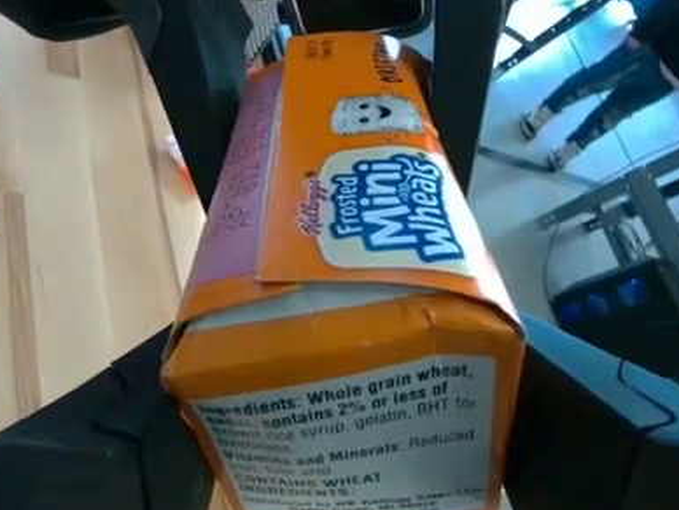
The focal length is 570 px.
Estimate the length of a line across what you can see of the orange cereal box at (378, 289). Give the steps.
True span ≈ 4.1 cm
Edge pixels: (186, 289), (504, 289)
Apparent span = 504 − 186 = 318 px
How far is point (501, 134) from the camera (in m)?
3.065
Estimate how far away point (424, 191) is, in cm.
8.0
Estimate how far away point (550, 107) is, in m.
3.244
